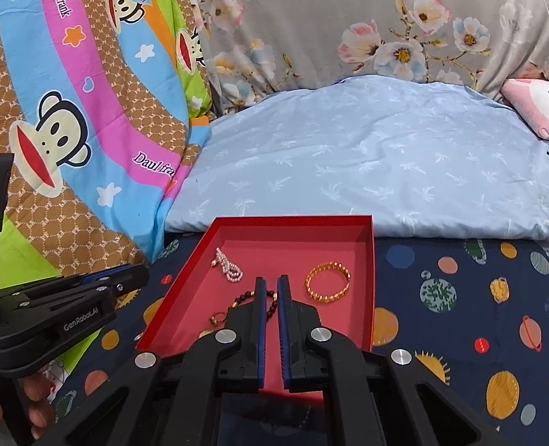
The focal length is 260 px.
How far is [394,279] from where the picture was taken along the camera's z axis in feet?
0.986

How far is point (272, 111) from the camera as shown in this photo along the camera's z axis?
867 mm

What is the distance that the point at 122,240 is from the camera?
1.403 feet

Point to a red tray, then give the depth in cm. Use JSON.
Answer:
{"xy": [290, 220], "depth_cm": 37.3}

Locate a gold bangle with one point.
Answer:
(329, 265)

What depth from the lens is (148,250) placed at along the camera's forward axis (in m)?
0.434

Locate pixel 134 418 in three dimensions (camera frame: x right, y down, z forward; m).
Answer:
(-0.034, 0.047, 0.042)

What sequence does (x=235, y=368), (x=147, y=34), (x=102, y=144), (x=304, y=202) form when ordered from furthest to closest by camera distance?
(x=147, y=34) > (x=102, y=144) > (x=304, y=202) > (x=235, y=368)

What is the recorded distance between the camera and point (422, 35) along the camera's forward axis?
0.655m

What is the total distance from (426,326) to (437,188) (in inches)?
9.66

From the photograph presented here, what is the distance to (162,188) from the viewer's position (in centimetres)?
50.3

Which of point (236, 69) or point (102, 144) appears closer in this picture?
point (102, 144)

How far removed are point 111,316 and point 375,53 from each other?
1098 millimetres

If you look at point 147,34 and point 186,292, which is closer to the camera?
point 186,292

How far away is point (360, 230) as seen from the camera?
0.351 meters

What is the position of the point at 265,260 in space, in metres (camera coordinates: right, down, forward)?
(-0.014, 0.055, 0.376)

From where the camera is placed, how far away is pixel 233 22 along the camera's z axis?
0.805m

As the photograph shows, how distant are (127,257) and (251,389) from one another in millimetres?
431

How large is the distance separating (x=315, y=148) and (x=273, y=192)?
0.183 metres

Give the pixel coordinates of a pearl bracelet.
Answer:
(229, 269)
